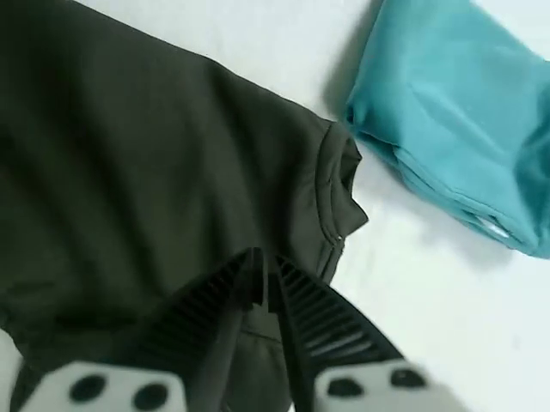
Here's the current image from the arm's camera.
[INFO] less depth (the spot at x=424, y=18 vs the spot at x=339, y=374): the spot at x=339, y=374
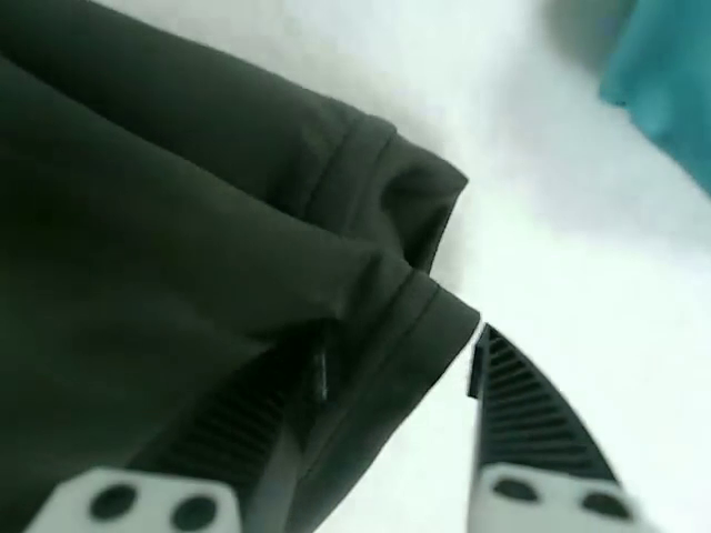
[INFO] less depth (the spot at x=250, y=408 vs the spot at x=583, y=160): the spot at x=250, y=408
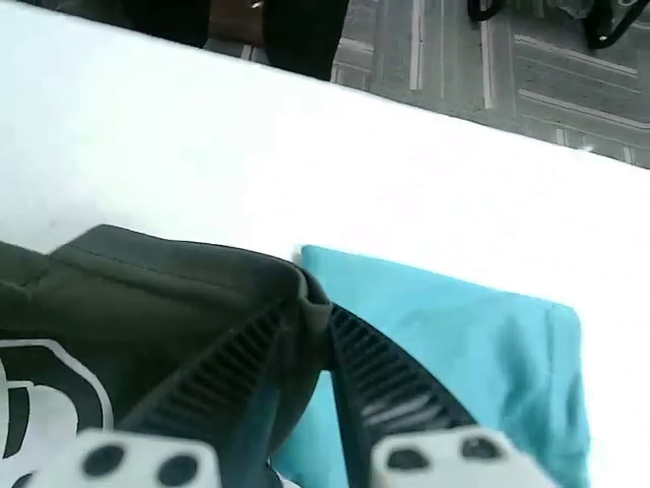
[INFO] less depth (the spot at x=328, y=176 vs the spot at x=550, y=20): the spot at x=328, y=176
